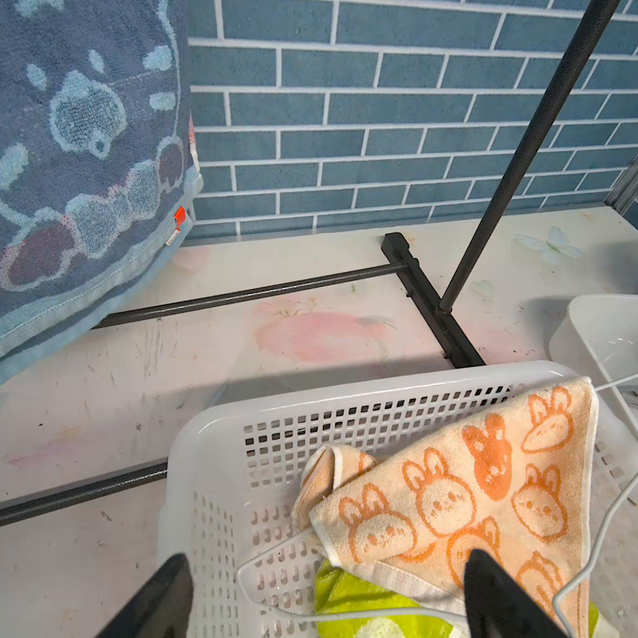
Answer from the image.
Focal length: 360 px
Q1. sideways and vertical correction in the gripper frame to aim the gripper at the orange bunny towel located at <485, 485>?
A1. Right: 12.8 centimetres; down: 13.8 centimetres.

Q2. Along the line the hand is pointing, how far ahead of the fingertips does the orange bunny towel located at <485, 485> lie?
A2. Approx. 15.5 centimetres.

